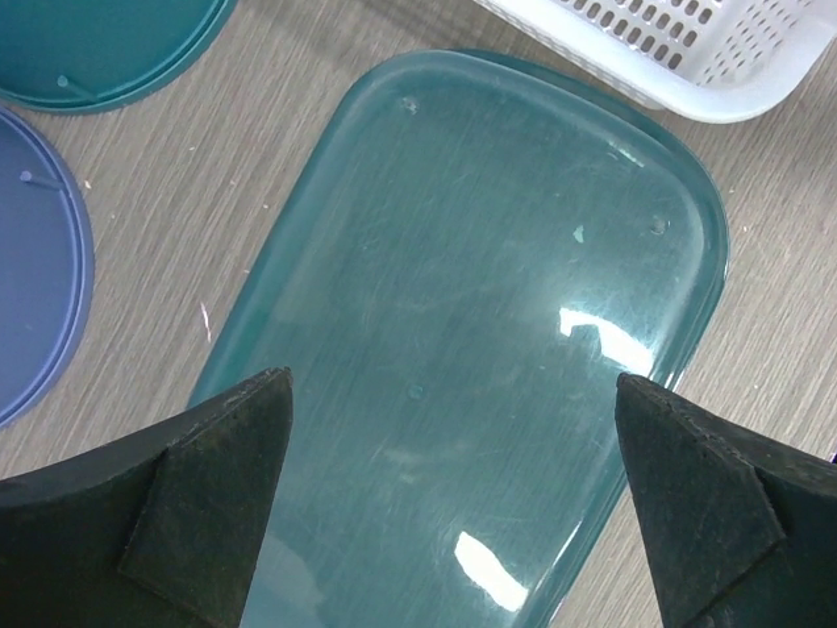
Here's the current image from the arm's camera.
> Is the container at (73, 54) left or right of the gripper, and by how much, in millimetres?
219 mm to the left
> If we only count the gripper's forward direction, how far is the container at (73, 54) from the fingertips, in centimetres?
23.8 cm
